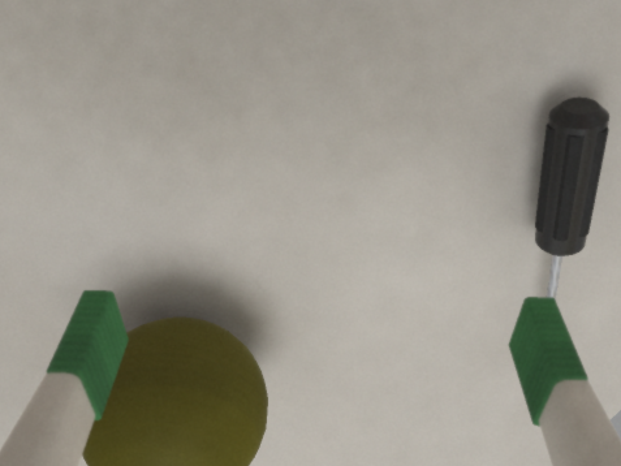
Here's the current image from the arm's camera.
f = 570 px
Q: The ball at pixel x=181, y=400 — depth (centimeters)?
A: 17.9 centimetres
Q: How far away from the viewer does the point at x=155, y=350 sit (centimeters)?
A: 18.7 centimetres
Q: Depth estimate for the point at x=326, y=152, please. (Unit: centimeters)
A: 17.7 centimetres
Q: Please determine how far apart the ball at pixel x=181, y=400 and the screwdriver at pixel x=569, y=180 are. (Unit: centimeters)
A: 13.5 centimetres
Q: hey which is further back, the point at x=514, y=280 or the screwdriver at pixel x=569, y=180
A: the point at x=514, y=280
